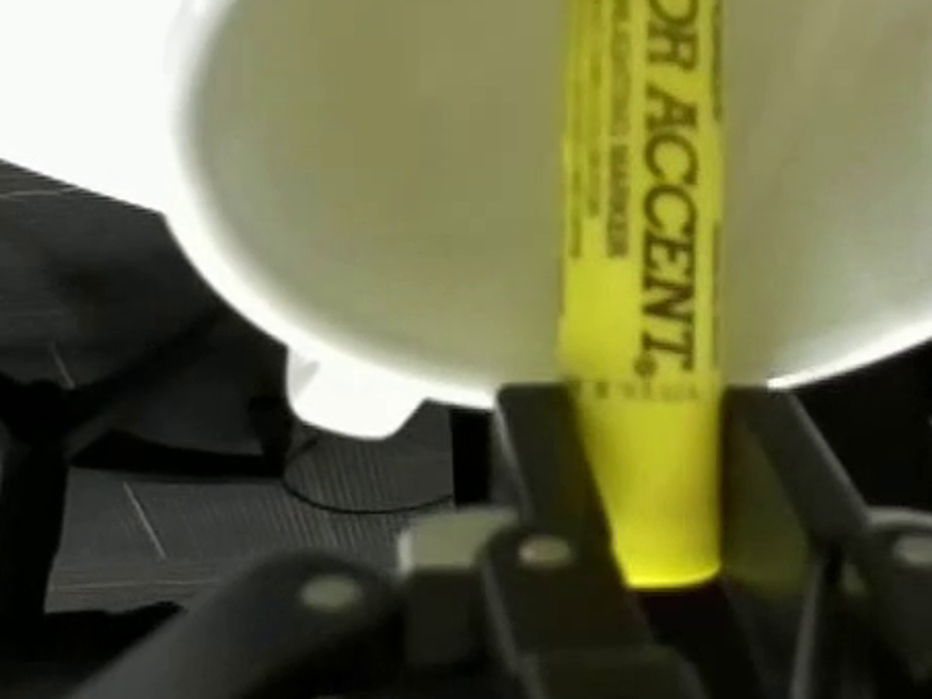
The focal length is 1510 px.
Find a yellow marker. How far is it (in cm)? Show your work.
Position in the image: (642, 134)
Edges: (562, 188), (723, 188)
Size in pixels = 723 − 562 = 161 px
Real size ≈ 1.7 cm
Depth = focal length × real size / size in pixels = 1510 × 1.7 / 161 = 15.9 cm
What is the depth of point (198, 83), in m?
0.13
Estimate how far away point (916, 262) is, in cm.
17.5
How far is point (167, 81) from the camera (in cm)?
12.4
